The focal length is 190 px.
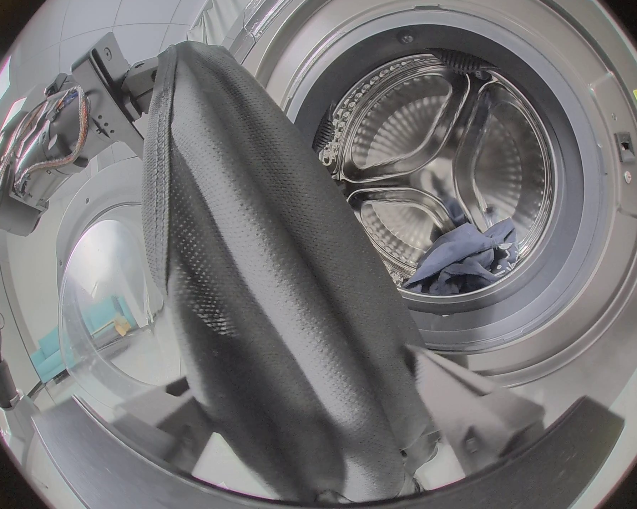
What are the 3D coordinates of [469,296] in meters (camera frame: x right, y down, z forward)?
(0.185, 0.052, 0.185)

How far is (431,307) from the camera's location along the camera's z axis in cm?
21.4

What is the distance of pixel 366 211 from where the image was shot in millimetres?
488

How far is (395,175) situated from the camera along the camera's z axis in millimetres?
382

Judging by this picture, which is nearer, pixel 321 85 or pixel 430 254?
pixel 321 85

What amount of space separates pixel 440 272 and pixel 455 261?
0.096 feet

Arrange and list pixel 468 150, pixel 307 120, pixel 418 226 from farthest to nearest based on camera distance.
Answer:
pixel 418 226 > pixel 468 150 > pixel 307 120

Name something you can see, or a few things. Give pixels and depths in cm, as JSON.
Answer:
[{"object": "polished steel drum", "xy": [424, 143], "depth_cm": 31.2}]

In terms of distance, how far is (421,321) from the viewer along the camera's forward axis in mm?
202

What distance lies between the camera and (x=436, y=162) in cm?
30.9

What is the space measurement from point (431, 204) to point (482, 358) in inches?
12.47

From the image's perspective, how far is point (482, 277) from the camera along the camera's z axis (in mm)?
190

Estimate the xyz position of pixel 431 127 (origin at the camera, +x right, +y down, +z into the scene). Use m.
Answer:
(0.227, -0.259, 0.291)

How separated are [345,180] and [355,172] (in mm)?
35

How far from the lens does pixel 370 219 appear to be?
487mm

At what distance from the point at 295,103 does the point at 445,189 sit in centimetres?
32.6

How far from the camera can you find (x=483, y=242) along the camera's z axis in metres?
0.219

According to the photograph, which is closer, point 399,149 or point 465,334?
point 465,334
